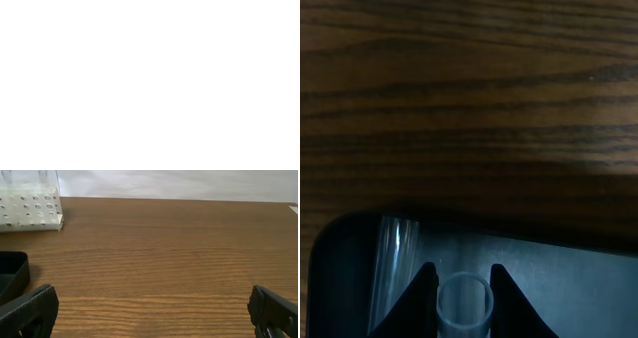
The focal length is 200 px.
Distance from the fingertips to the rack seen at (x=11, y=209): 43 centimetres.
